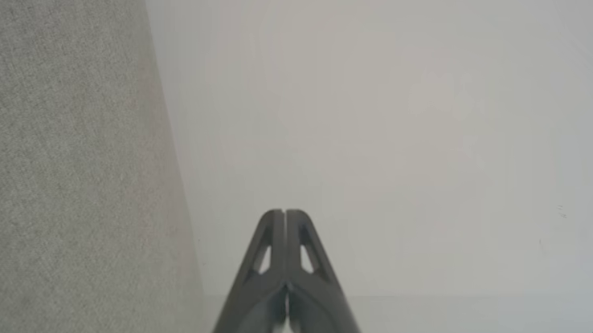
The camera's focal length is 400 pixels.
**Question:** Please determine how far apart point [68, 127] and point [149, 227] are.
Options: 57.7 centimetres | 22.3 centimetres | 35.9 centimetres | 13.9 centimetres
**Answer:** 13.9 centimetres

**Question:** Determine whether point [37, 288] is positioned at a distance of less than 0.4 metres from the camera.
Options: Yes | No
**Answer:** Yes

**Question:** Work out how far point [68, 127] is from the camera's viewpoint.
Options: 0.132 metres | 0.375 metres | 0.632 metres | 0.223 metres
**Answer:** 0.223 metres

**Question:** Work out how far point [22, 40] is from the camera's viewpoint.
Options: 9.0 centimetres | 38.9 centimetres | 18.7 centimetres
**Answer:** 18.7 centimetres

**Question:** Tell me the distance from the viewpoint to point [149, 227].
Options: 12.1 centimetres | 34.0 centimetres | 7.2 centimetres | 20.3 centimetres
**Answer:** 34.0 centimetres

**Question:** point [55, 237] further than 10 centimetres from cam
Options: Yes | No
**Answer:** Yes

